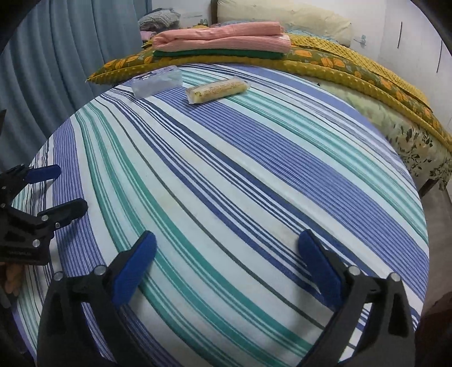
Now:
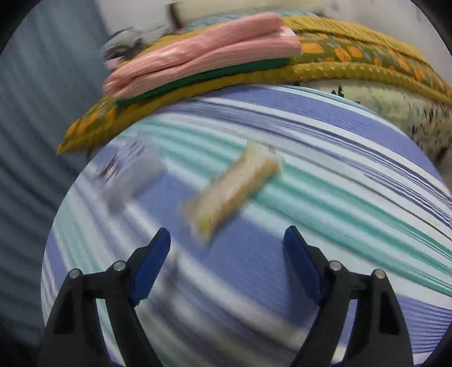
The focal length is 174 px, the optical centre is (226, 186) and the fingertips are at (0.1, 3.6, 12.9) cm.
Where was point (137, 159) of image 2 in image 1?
[168, 72]
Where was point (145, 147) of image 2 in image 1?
[174, 69]
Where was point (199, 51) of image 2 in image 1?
[223, 34]
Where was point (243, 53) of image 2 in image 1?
[250, 42]
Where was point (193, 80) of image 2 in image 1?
[212, 52]
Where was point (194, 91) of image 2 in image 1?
[211, 59]
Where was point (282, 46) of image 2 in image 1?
[279, 44]
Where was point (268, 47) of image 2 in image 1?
[269, 43]
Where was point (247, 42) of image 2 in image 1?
[256, 37]
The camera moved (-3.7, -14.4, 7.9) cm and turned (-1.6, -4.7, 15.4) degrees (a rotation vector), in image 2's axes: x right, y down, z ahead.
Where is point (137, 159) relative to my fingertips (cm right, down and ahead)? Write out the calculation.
Match in image 1: (168, 72)
Lens distortion: too large to triangulate
Depth by eye ≈ 16.6 cm
Right of the camera ≈ -9.4 cm
Down from the camera ≈ -2.9 cm
From the fingertips = (right, down, depth) - fingertips = (-9.4, -2.9, 16.6) - (0.1, 3.6, 12.9) = (-9.5, -6.5, 3.7) cm
Between the fingers? no
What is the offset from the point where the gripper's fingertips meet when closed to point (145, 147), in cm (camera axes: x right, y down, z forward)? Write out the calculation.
Match in image 1: (174, 69)
Lens distortion: too large to triangulate
Depth by eye ≈ 17.2 cm
Right of the camera ≈ -8.8 cm
Down from the camera ≈ -4.3 cm
From the fingertips = (right, down, depth) - fingertips = (-8.8, -4.3, 17.2) - (0.1, 3.6, 12.9) = (-8.9, -7.9, 4.3) cm
Between the fingers? no
